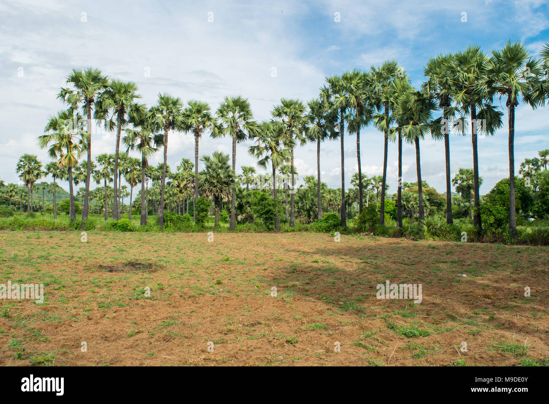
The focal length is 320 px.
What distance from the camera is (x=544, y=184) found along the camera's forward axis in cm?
3697

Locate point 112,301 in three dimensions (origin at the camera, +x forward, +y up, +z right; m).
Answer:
(8.11, -2.52, -4.10)

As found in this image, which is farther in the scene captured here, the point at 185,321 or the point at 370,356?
the point at 185,321

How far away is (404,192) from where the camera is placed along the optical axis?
59.4 metres

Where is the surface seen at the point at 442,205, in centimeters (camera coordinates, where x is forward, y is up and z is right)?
(7050, -79, 3705)

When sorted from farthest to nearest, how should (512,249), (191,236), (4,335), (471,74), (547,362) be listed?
(191,236)
(471,74)
(512,249)
(4,335)
(547,362)

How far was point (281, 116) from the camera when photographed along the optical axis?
1342 inches

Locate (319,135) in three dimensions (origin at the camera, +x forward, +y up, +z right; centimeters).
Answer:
(3406, 708, 478)

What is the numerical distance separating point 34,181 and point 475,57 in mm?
70599

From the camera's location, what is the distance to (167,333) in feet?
20.1

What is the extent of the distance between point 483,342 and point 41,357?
23.3ft

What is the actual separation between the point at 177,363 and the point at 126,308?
11.2ft

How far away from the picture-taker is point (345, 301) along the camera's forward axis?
8250 millimetres

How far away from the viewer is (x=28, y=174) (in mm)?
57000

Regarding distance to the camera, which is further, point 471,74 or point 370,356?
point 471,74

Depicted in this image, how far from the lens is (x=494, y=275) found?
428 inches

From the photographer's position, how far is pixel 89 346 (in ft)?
18.2

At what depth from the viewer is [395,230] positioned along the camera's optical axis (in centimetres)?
2495

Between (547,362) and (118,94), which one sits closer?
(547,362)

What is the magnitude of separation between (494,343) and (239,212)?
3444cm

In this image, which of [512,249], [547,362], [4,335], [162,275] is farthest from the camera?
[512,249]

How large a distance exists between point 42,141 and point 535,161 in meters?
64.2
